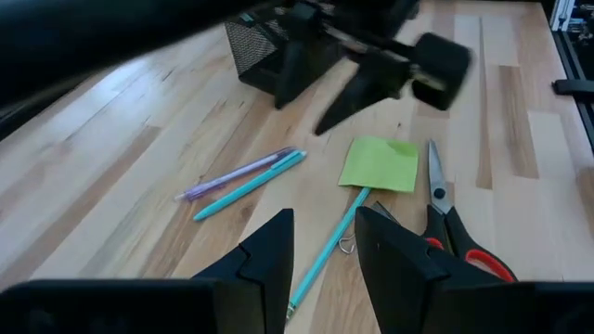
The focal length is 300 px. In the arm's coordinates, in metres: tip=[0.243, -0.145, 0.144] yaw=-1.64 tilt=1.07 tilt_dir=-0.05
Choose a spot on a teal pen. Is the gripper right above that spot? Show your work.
Teal pen: at (295, 157)
Spot straight below the gripper: (321, 332)
Offset right in the image: about -0.021 m
Offset up in the image: about 0.178 m
Image right, in the arm's axes = (cos(yaw), sin(yaw)) = (cos(-1.64), sin(-1.64)) = (-0.069, -0.998)
Image up, in the arm's axes = (-sin(yaw), cos(yaw)) = (0.998, -0.069)
Move = offset right * image right + offset up * image up = -0.021 * (-0.069, -0.998) + 0.178 * (0.998, -0.069) = (0.179, 0.009) m
New position = tip + move = (0.243, -0.145) + (0.179, 0.009) = (0.422, -0.136) m
Distance to move = sqrt(0.179^2 + 0.009^2) = 0.179 m
Lined up (within 0.02 m)? 0.179 >= 0.02, so no
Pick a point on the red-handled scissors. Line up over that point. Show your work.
Red-handled scissors: at (446, 236)
Spot straight below the gripper: (321, 332)
Offset right in the image: about 0.116 m
Offset up in the image: about 0.075 m
Image right, in the arm's axes = (cos(yaw), sin(yaw)) = (cos(-1.64), sin(-1.64)) = (-0.069, -0.998)
Image up, in the arm's axes = (-sin(yaw), cos(yaw)) = (0.998, -0.069)
Move = offset right * image right + offset up * image up = 0.116 * (-0.069, -0.998) + 0.075 * (0.998, -0.069) = (0.067, -0.121) m
New position = tip + move = (0.243, -0.145) + (0.067, -0.121) = (0.310, -0.266) m
Distance to move = sqrt(0.067^2 + (-0.121)^2) = 0.138 m
Lined up before moving (within 0.02 m)? 0.138 >= 0.02, so no
